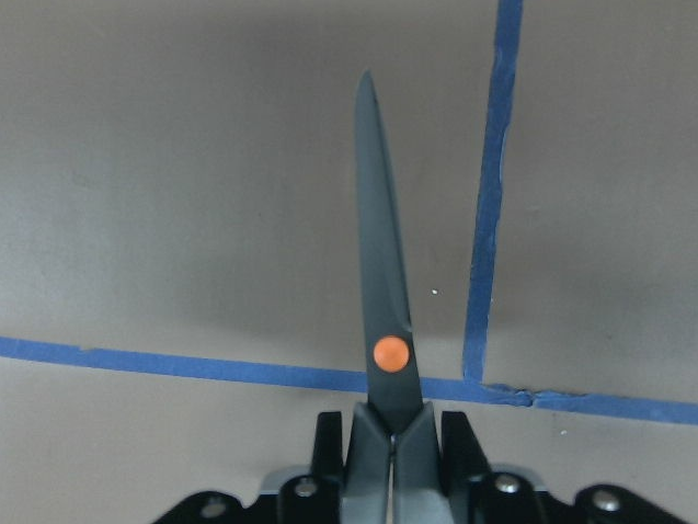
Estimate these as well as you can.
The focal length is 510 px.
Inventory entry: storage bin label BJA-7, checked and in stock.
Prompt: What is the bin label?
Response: BJA-7

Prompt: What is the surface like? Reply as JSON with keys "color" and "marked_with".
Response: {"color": "greyish beige", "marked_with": "blue tape"}

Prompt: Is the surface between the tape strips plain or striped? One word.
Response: Plain

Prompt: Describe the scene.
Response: A gripper at the bottom of the view is lined up with a pair of closed scissors, with a dark tapered blade and an orange pivot. Below is a plain greyish-beige surface. Strips of blue tape cross it, one running sideways and another going up from it on the right.

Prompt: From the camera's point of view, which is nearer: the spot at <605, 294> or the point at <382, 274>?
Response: the point at <382, 274>

